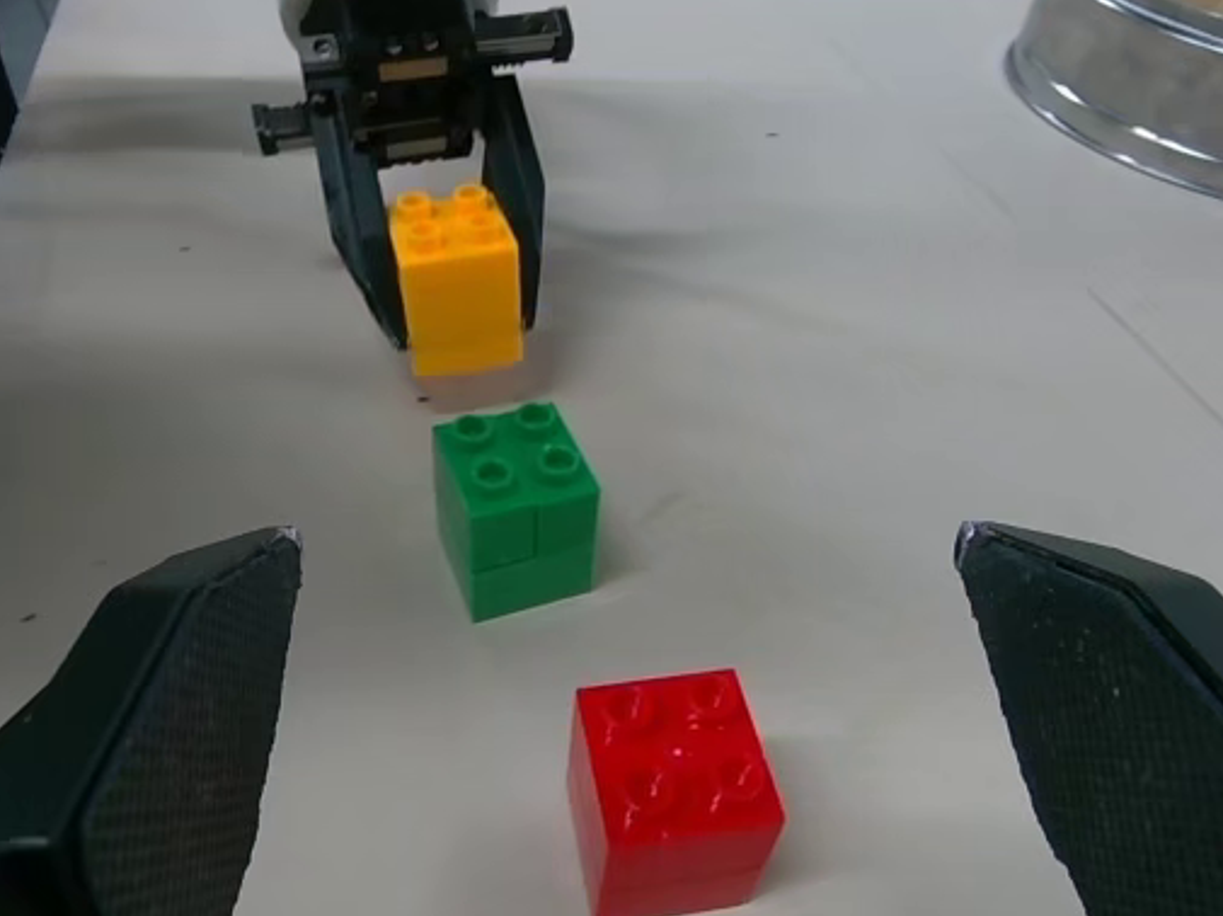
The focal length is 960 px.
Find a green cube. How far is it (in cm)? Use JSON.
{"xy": [517, 490], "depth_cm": 17.9}
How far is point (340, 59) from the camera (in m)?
0.221
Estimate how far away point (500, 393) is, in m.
0.241
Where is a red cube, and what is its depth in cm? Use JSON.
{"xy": [674, 793], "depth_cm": 13.5}
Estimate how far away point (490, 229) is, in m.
0.210
